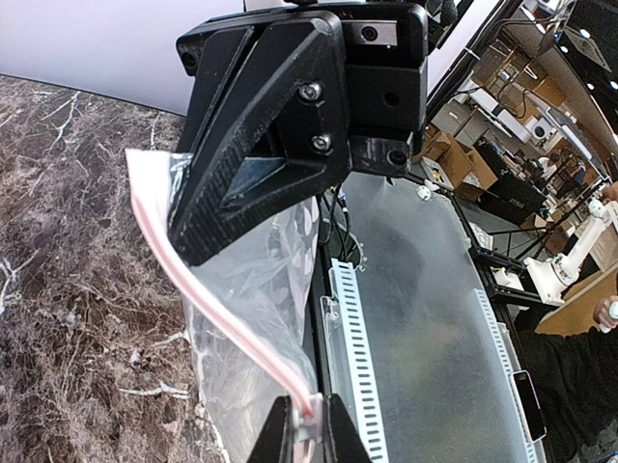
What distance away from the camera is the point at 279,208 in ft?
0.37

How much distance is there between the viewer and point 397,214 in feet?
2.25

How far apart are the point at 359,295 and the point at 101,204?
38.7cm

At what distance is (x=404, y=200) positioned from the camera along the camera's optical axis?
744 mm

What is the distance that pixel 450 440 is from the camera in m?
0.38

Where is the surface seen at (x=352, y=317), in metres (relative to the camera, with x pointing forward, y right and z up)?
(0.453, 0.073, -0.119)

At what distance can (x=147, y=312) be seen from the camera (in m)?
0.33

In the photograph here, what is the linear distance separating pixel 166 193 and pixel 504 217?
13.240 feet

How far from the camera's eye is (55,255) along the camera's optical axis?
12.17 inches

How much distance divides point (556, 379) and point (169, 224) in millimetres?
1022

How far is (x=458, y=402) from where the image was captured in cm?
43.2

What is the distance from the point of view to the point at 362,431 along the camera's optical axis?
34.3 cm

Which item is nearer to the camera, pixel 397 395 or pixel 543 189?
pixel 397 395

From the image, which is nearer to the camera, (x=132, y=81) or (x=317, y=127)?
(x=317, y=127)

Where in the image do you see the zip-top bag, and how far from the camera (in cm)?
(253, 328), 9.0 cm

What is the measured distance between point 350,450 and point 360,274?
46.4 centimetres

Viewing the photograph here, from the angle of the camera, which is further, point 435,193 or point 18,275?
point 435,193

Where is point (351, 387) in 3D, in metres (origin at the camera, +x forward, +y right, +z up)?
(0.378, 0.062, -0.191)
